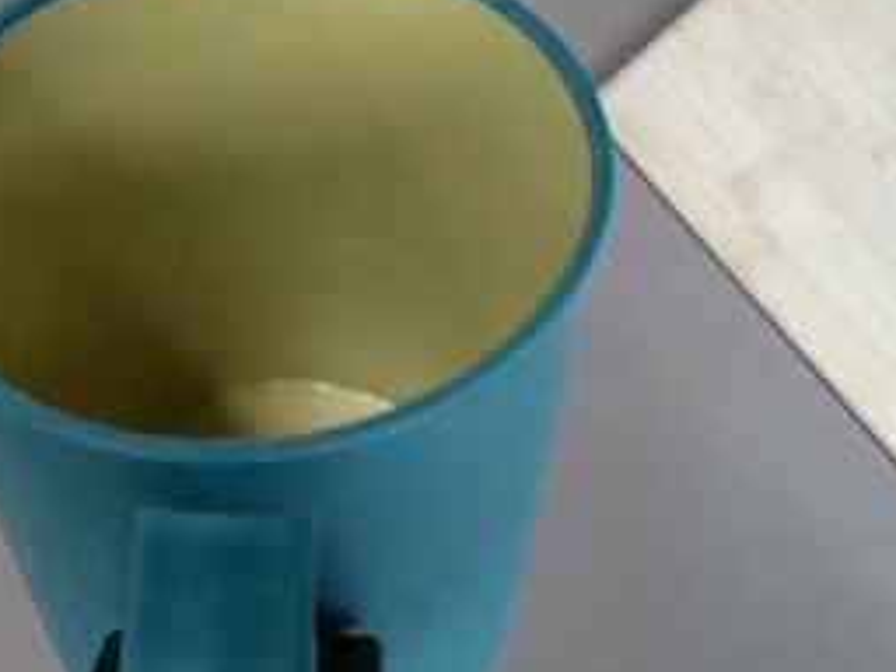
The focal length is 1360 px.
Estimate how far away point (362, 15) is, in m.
0.16
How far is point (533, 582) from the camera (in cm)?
45.6
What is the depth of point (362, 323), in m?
0.20
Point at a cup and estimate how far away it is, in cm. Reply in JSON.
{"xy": [246, 204], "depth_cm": 18.4}
